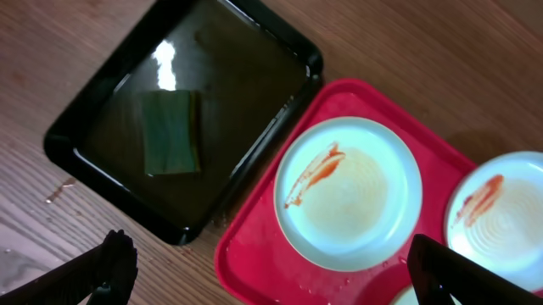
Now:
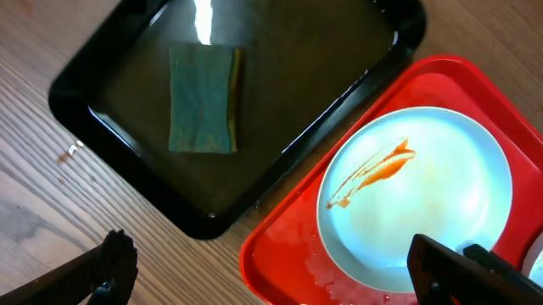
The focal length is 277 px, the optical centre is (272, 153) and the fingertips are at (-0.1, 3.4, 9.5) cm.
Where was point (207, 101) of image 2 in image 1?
[172, 132]
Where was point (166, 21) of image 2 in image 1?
[136, 78]
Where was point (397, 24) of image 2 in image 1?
[306, 61]
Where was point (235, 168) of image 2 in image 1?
[200, 184]
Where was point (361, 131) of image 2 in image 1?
[299, 142]
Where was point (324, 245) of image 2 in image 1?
[288, 240]
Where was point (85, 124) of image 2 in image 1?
[73, 164]
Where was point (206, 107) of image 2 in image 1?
[172, 137]
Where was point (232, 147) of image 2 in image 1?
[196, 167]
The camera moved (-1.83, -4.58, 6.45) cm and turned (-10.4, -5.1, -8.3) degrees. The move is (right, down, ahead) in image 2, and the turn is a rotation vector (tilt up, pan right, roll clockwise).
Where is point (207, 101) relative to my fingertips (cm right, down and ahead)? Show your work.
Same point in image 1: (172, 132)
Lens distortion: small
Corrected for the turn = (172, 132) rotated by (10.4, 5.1, 8.3) degrees = (204, 69)
Parallax in y = 69 − 101 = -32 px
Pixels from centre = 69 − 153 = -84 px
Depth = (focal length × move down − pixels from centre × move ahead) / parallax = (277 × (-4.58) − (-84) × 6.45) / (-32) = (-1268.66 − (-541.8)) / (-32) = -726.86 / (-32) = 22.7 cm
Right of the camera = (x − centre x) × depth / focal length = (207 − 272) × 22.7 / 277 = -5.3 cm
Down from the camera = (y − centre y) × depth / focal length = (101 − 153) × 22.7 / 277 = -4.3 cm
From the fingertips = (right, down, depth) − fingertips = (-5.3, -4.3, 22.7) − (-0.1, 3.4, 9.5) = (-5.2, -7.7, 13.2) cm
Is that point where the fingertips would close? no
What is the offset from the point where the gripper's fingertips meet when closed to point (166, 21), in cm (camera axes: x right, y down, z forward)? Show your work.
Same point in image 1: (136, 78)
Lens distortion: small, but the parallax is too slight for a reliable depth
Depth ≈ 24.3 cm
Right of the camera ≈ -9.4 cm
Down from the camera ≈ -11.7 cm
From the fingertips = (right, down, depth) − fingertips = (-9.4, -11.7, 24.3) − (-0.1, 3.4, 9.5) = (-9.3, -15.1, 14.8) cm
Is that point where the fingertips would close? no
